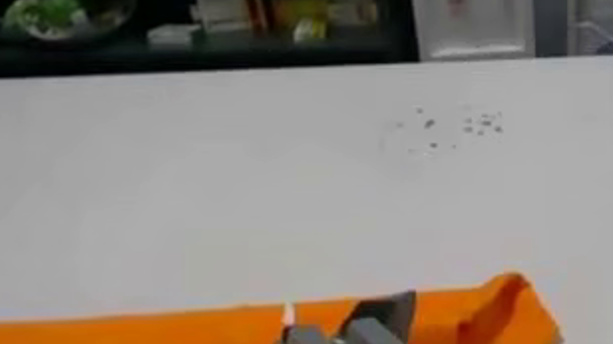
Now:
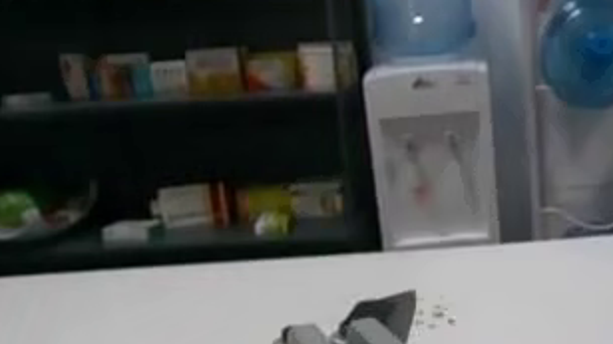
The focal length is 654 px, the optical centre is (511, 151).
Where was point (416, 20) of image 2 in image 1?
out of view
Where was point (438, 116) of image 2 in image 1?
out of view
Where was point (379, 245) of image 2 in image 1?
[415, 56]
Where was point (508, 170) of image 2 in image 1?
out of view
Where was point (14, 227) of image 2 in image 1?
[64, 28]
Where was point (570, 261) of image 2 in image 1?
[610, 77]
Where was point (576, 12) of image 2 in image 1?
out of view
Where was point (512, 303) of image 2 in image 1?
[555, 114]
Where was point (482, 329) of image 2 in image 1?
[527, 137]
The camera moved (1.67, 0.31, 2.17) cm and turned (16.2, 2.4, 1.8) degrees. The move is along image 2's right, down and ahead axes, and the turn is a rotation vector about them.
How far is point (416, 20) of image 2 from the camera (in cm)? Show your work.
Same point in image 1: out of view, so can't triangulate
Depth ≈ 160.9 cm
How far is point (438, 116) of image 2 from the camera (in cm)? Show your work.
Same point in image 1: out of view, so can't triangulate
Depth ≈ 157.8 cm
